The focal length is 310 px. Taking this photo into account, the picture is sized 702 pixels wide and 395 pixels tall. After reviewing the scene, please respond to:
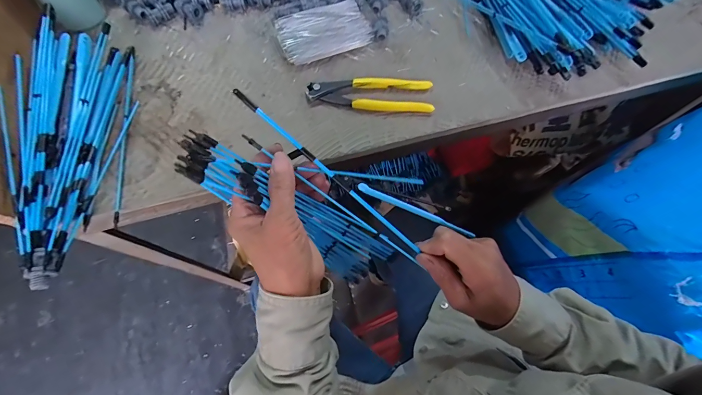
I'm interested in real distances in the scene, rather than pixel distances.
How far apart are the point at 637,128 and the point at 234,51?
0.836 m

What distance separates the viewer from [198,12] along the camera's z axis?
0.453 meters

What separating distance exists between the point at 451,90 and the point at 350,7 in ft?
0.634

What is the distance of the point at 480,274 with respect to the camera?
26.6 cm

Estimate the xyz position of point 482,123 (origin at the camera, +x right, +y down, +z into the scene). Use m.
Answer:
(0.173, -0.098, 0.403)

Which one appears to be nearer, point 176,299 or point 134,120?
point 134,120

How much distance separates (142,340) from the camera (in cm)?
95.1

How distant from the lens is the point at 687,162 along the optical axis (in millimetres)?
426

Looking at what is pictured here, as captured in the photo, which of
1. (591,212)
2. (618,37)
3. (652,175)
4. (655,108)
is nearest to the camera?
(618,37)

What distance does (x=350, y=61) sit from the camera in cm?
43.5

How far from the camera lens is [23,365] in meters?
0.921

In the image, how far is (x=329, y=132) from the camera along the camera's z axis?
0.390 m

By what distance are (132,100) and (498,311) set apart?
49.2 cm

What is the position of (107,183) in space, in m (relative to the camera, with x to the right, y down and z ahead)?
(-0.284, -0.016, 0.358)

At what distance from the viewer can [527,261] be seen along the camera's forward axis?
0.679 m

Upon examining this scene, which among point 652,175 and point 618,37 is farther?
point 652,175

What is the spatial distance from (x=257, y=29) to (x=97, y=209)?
321 mm

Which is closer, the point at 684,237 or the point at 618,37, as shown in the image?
the point at 684,237

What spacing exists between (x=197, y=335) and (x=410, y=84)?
39.35 inches

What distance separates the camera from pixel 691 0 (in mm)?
480

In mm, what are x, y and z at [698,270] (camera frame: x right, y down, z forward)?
(386, 81, 340)

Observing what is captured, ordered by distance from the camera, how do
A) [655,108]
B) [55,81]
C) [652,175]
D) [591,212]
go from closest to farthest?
[55,81]
[652,175]
[591,212]
[655,108]

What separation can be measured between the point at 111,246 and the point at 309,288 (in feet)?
1.284
